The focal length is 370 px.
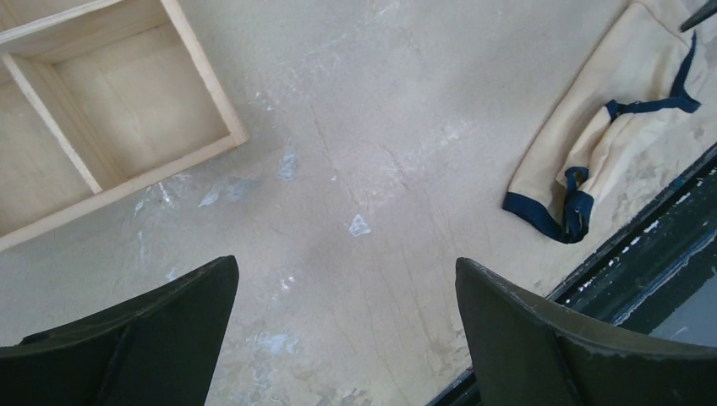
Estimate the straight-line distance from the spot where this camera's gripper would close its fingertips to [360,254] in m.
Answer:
0.135

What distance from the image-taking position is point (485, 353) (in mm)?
112

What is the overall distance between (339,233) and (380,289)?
60 mm

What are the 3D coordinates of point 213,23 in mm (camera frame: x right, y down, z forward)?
(-91, -111, 221)

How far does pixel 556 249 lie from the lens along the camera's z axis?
33.8cm

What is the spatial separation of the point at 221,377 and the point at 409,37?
0.935 feet

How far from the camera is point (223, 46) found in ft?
0.739

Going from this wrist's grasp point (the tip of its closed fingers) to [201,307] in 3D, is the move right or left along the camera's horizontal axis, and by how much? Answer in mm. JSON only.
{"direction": "left", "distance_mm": 43}

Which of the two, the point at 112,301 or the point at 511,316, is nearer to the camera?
the point at 511,316

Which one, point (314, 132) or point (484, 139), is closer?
point (314, 132)

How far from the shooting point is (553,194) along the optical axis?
0.310 meters

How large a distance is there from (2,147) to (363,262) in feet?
0.763

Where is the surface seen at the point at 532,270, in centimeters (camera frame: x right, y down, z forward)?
(15.6, 6.1, 33.6)

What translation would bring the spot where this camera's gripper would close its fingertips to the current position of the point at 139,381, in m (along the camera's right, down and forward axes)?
(-0.044, 0.016, -0.066)

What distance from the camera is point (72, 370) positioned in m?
0.064

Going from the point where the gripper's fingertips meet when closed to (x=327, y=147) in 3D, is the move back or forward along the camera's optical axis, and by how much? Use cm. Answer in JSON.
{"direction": "forward", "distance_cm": 10.9}

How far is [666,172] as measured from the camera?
1.172 feet

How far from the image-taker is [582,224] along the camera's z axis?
283mm

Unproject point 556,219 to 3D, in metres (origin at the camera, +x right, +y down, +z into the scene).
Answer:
(0.165, 0.013, 0.310)

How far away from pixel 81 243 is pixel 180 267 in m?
0.059

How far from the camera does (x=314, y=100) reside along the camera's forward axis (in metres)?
0.248

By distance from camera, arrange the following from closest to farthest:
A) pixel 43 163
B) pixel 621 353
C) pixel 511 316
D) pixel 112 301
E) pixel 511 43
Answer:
pixel 621 353 → pixel 511 316 → pixel 43 163 → pixel 112 301 → pixel 511 43

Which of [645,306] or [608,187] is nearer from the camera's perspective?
[608,187]

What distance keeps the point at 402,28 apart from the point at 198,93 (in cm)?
14.4

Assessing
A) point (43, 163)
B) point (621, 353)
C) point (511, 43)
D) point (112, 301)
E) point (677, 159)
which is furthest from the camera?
point (677, 159)

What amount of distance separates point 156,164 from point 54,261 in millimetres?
88

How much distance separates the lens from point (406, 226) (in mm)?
288
